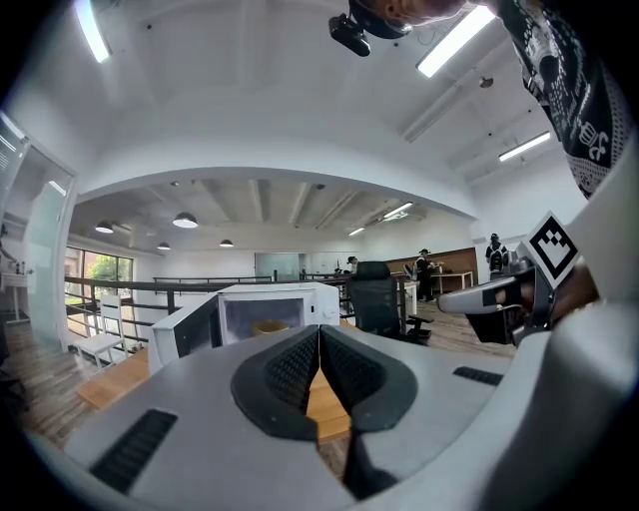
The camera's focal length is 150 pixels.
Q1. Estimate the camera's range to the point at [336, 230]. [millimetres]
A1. around 5857 mm

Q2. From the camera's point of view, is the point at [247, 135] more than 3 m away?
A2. no

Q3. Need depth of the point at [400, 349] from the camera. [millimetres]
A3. around 65 mm

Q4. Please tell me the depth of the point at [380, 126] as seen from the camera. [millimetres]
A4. around 2050 mm

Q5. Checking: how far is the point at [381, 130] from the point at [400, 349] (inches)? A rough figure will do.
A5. around 121 in

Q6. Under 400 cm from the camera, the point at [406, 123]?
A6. yes

